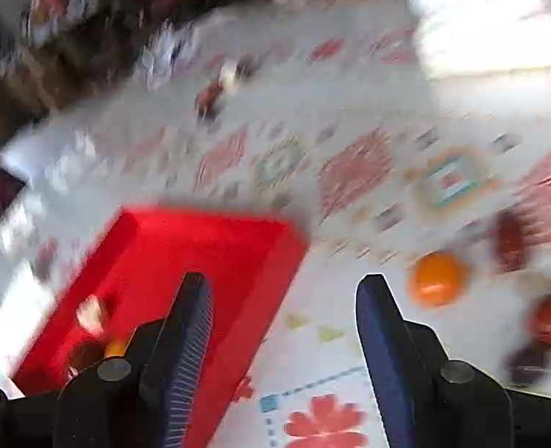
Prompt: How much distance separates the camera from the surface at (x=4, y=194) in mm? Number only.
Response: 1213

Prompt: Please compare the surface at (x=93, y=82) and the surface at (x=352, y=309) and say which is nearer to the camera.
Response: surface at (x=352, y=309)

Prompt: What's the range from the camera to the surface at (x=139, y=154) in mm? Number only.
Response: 624

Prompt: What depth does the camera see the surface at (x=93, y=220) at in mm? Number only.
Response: 563

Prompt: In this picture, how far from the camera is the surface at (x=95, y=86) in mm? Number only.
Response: 3852

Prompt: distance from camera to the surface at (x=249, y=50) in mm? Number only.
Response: 682

